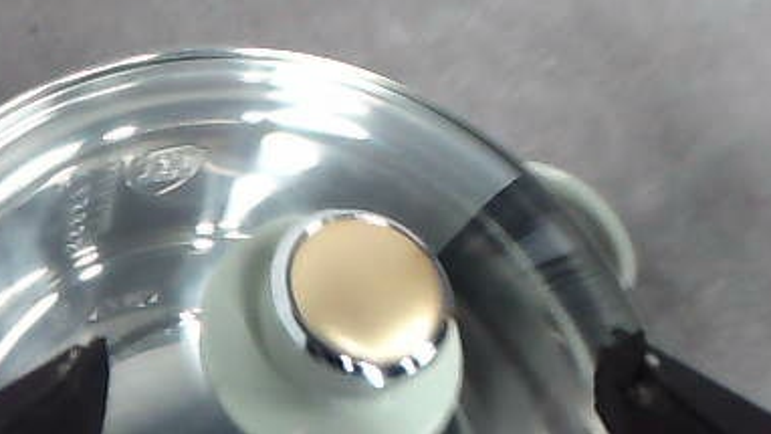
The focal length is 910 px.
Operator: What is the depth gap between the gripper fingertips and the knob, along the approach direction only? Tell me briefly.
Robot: Looks like 6.9 cm.
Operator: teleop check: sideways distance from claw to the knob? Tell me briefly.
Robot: Maybe 0.3 cm to the left.
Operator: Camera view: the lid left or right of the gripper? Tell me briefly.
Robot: From what I can see, left.
